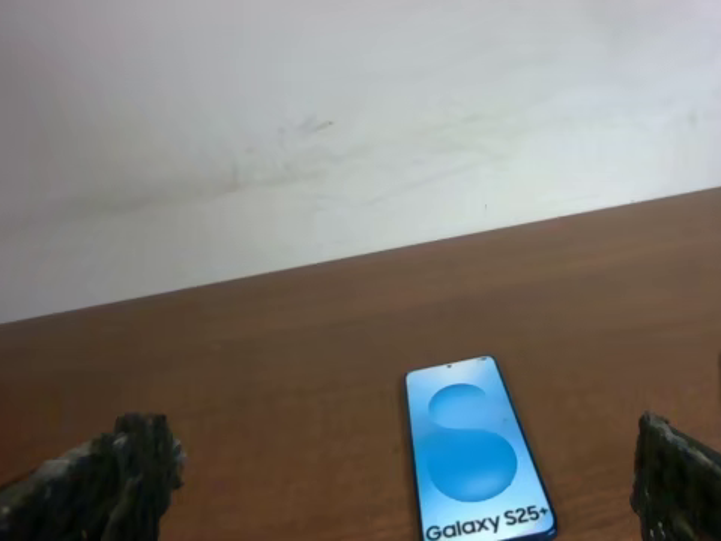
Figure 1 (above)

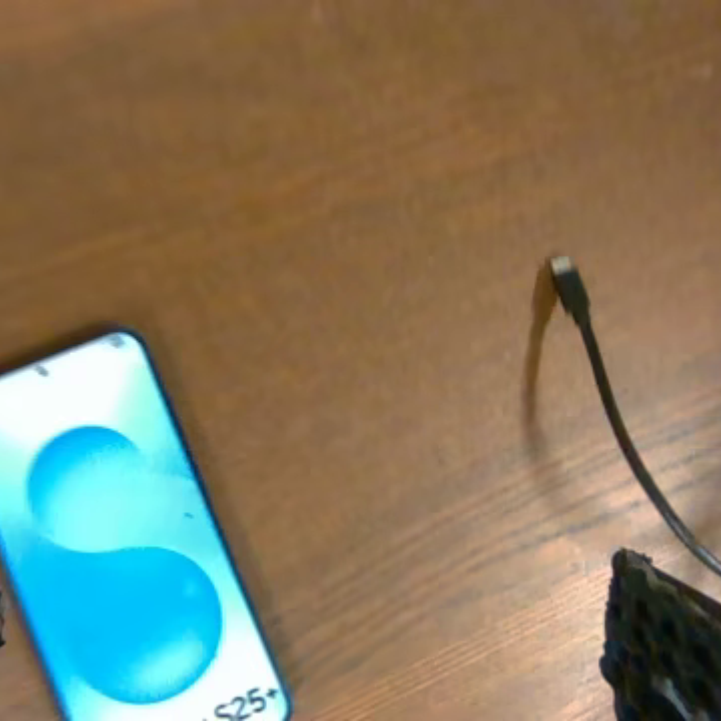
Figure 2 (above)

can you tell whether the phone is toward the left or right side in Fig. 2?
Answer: left
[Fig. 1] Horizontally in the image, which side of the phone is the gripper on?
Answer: left
